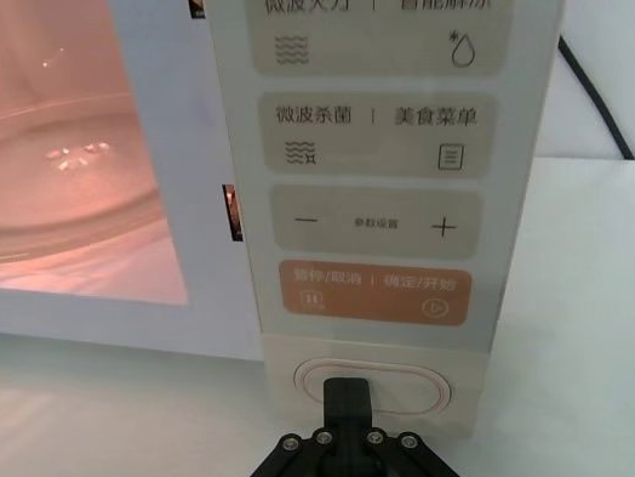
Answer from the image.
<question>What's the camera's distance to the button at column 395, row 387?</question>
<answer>17cm</answer>
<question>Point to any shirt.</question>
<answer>no shirt visible</answer>
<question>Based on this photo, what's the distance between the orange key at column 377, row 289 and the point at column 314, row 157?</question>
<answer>5cm</answer>
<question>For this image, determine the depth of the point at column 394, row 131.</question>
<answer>12cm</answer>
